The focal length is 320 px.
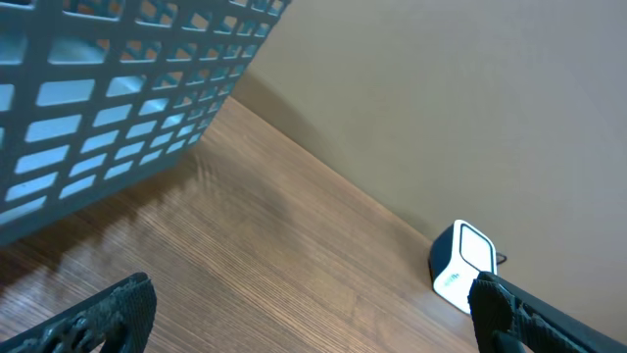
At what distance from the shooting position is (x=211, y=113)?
34.0 cm

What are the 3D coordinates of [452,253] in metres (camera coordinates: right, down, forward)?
(0.211, 0.117, 0.490)

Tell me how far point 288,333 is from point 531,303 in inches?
10.14

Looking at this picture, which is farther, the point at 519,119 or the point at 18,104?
the point at 519,119

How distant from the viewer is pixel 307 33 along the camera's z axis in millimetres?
562

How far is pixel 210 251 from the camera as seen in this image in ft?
1.022

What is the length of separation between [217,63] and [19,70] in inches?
6.12

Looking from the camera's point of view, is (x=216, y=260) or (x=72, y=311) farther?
(x=216, y=260)

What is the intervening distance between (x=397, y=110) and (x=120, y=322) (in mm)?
556

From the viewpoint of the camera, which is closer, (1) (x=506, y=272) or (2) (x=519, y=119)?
(2) (x=519, y=119)

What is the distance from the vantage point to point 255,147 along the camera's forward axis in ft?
1.733

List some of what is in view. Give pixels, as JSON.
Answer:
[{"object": "tall blue-grey mesh basket", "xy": [119, 98]}]

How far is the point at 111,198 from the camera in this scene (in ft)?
0.961

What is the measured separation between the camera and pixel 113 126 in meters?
0.202

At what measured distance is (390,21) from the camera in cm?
52.4

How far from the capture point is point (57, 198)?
21.1 cm

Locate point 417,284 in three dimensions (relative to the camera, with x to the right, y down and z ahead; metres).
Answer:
(0.156, 0.163, 0.483)

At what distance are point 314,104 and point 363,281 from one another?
0.341 meters
